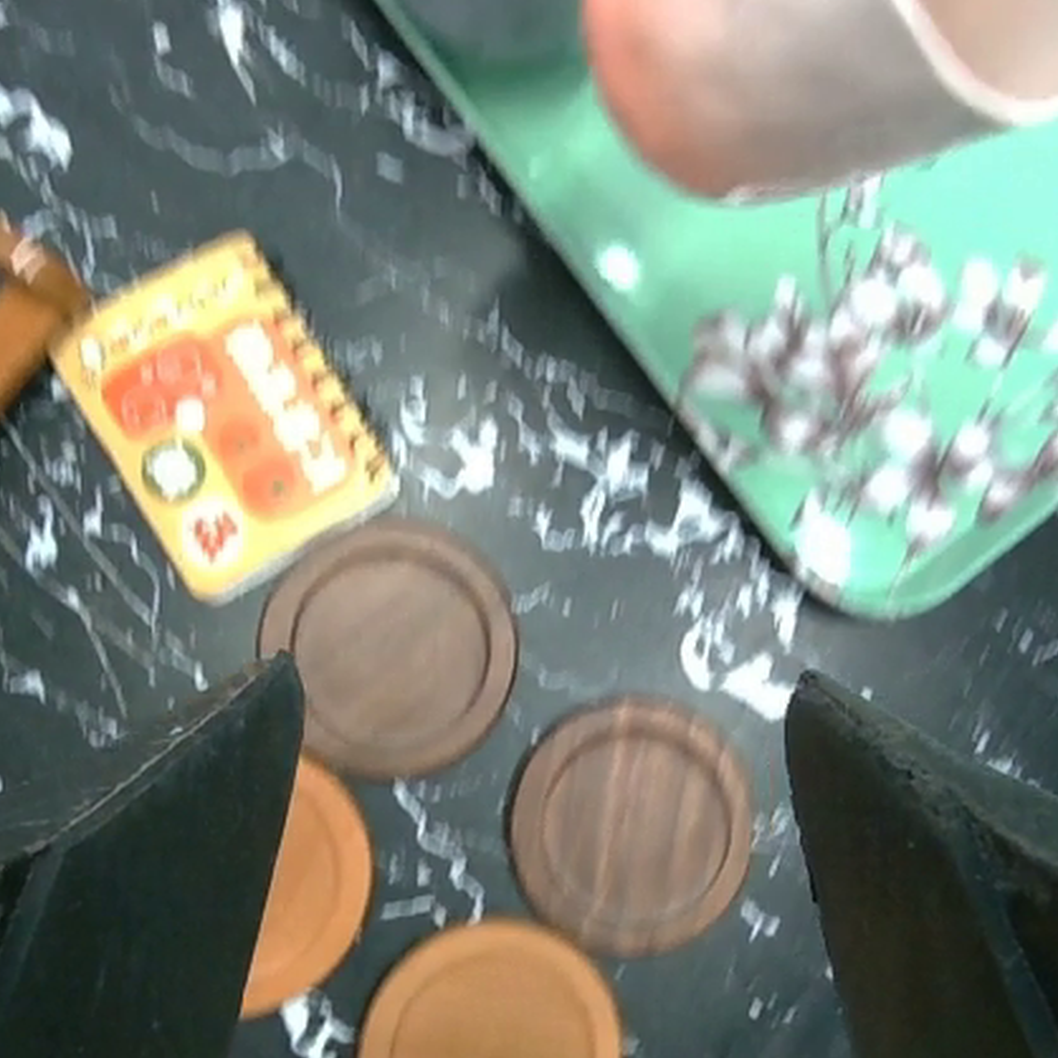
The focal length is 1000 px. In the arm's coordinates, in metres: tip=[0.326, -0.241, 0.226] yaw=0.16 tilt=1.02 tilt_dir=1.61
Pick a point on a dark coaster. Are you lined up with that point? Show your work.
Dark coaster: pixel (631, 816)
Going straight down, the gripper lands at: (433, 692)
Offset right in the picture ≈ 0.071 m
Offset up in the picture ≈ -0.043 m
Picture right, in the arm's axes = (cos(yaw), sin(yaw)) = (cos(0.16), sin(0.16)) = (0.987, 0.159)
Picture up, in the arm's axes = (-sin(yaw), cos(yaw)) = (-0.159, 0.987)
Move = offset right × picture right + offset up × picture up = 0.071 × (0.987, 0.159) + (-0.043) × (-0.159, 0.987) = (0.077, -0.031) m
Target = tip + move = (0.326, -0.241) + (0.077, -0.031) = (0.403, -0.272) m
Distance to move = √(0.077² + (-0.031)²) = 0.083 m
Lined up (within 0.02 m)? 0.083 ≥ 0.02, so no
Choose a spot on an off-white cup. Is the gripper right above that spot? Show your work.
Off-white cup: pixel (783, 69)
Going straight down, the gripper lands at: (433, 692)
Offset right in the picture ≈ 0.053 m
Offset up in the picture ≈ 0.123 m
Picture right, in the arm's axes = (cos(yaw), sin(yaw)) = (cos(0.16), sin(0.16)) = (0.987, 0.159)
Picture up, in the arm's axes = (-sin(yaw), cos(yaw)) = (-0.159, 0.987)
Move = offset right × picture right + offset up × picture up = 0.053 × (0.987, 0.159) + 0.123 × (-0.159, 0.987) = (0.033, 0.130) m
Target = tip + move = (0.326, -0.241) + (0.033, 0.130) = (0.359, -0.111) m
Distance to move = √(0.033² + 0.130²) = 0.134 m
Lined up (within 0.02 m)? 0.134 ≥ 0.02, so no
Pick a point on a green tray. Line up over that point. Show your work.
Green tray: pixel (907, 355)
Going straight down, the gripper lands at: (433, 692)
Offset right in the picture ≈ 0.184 m
Offset up in the picture ≈ 0.134 m
Picture right, in the arm's axes = (cos(yaw), sin(yaw)) = (cos(0.16), sin(0.16)) = (0.987, 0.159)
Picture up, in the arm's axes = (-sin(yaw), cos(yaw)) = (-0.159, 0.987)
Move = offset right × picture right + offset up × picture up = 0.184 × (0.987, 0.159) + 0.134 × (-0.159, 0.987) = (0.160, 0.162) m
Target = tip + move = (0.326, -0.241) + (0.160, 0.162) = (0.486, -0.079) m
Distance to move = √(0.160² + 0.162²) = 0.228 m
Lined up before the move (within 0.02 m)? 0.228 ≥ 0.02, so no
